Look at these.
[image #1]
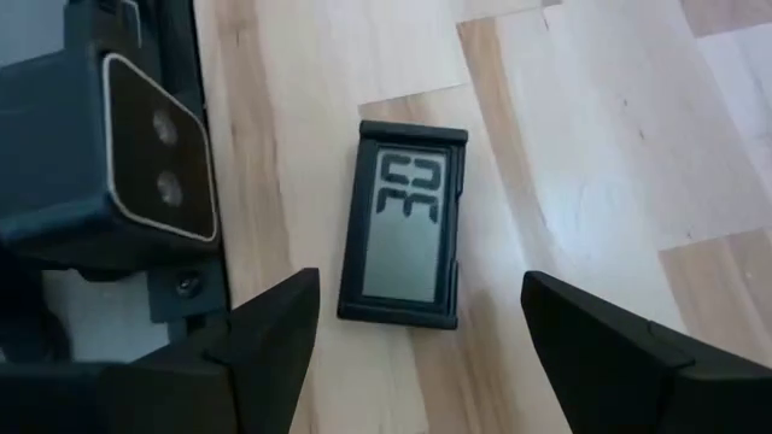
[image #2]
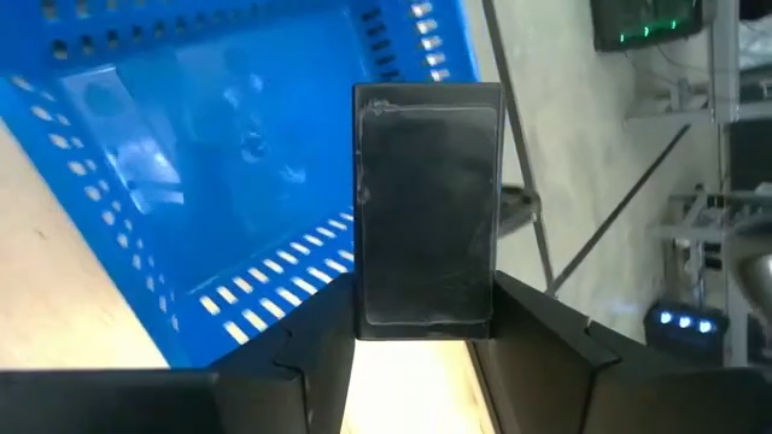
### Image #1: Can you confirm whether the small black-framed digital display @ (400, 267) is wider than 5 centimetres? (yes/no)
no

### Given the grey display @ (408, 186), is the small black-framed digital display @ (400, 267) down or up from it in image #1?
down

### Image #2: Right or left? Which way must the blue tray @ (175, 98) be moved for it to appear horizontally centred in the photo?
right

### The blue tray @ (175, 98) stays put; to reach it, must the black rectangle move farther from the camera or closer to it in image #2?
farther

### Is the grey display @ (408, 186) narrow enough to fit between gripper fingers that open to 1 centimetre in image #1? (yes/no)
no

